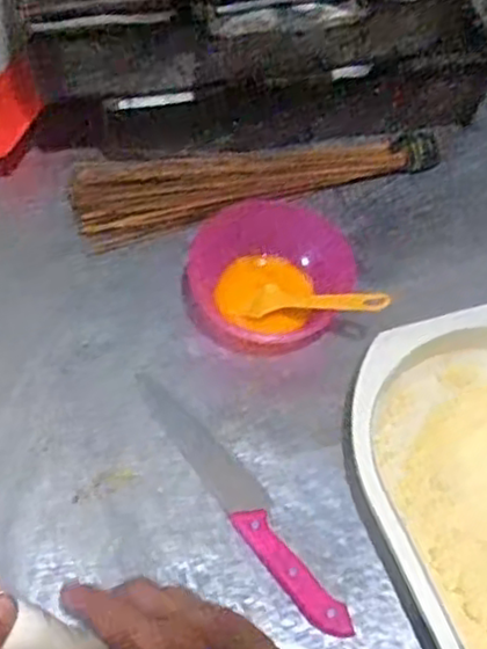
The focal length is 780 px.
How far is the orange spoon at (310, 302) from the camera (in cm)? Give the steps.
Edges: (250, 305), (390, 298)
True size parallel to the image plane ≈ 11.8 cm
Size in the image = √((390 − 250)² + (305 − 298)²) = 140 px
Distance from the camera = focal length × true size / size in the image = 780 × 11.8 / 140 = 65.7 cm
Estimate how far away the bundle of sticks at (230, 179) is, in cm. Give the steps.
Edges: (69, 198), (438, 163)
True size parallel to the image plane ≈ 36.8 cm
Size in the image = √((438 − 69)² + (198 − 163)²) = 371 px
Distance from the camera = focal length × true size / size in the image = 780 × 36.8 / 371 = 77.4 cm
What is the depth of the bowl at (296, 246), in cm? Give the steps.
Edges: (182, 278), (359, 277)
True size parallel to the image plane ≈ 15.5 cm
Size in the image = √((359 − 182)² + (278 − 277)²) = 177 px
Distance from the camera = focal length × true size / size in the image = 780 × 15.5 / 177 = 68.3 cm
